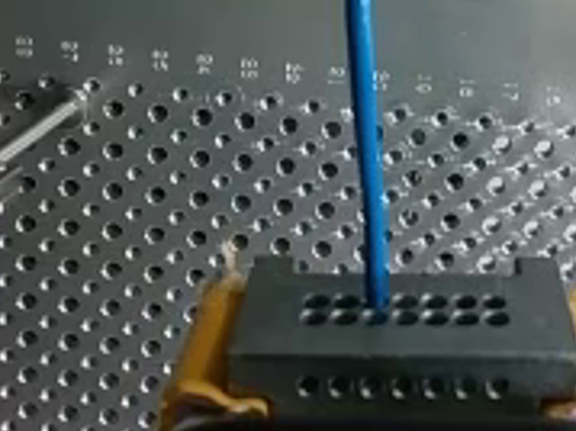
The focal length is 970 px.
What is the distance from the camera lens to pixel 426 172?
1.473 ft

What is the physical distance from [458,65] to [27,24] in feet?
0.634

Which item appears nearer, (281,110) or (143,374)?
(281,110)

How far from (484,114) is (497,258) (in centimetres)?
7.3

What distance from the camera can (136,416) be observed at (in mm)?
507

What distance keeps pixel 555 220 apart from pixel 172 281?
0.187 meters

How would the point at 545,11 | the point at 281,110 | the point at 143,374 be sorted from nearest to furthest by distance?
1. the point at 545,11
2. the point at 281,110
3. the point at 143,374

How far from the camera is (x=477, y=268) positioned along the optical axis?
46.4cm

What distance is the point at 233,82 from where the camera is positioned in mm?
443

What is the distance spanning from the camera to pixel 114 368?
0.498 meters

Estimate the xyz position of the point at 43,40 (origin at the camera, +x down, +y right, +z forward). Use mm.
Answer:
(-79, -108, 445)

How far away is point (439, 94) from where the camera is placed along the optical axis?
1.431 ft

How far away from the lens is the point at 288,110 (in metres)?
0.446

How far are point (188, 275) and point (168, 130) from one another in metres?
0.072

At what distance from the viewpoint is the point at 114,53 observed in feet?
1.457

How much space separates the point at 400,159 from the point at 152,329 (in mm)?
149

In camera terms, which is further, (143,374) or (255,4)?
(143,374)

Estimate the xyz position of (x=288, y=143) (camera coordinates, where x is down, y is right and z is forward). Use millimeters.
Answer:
(-34, 0, 450)

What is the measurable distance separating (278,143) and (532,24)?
0.420ft

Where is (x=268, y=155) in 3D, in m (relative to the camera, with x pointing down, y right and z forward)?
(-0.028, -0.009, 0.454)

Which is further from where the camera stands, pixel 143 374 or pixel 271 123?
pixel 143 374

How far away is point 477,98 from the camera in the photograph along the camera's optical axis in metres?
0.435

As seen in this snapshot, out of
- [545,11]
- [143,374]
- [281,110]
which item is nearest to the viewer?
[545,11]
